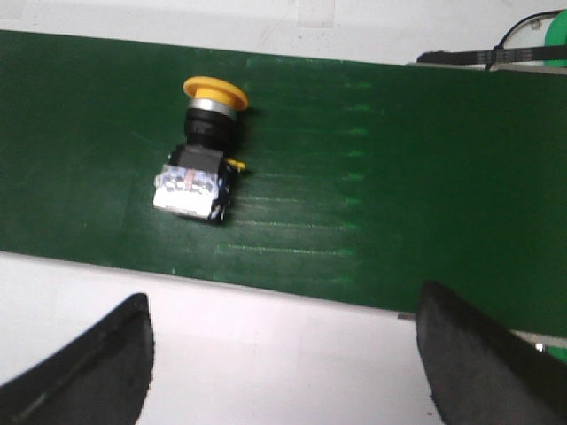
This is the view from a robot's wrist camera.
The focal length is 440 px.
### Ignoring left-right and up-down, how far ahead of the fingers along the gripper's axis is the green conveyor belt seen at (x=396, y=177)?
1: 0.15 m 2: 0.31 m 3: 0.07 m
1

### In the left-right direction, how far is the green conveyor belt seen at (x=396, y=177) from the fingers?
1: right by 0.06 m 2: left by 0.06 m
1

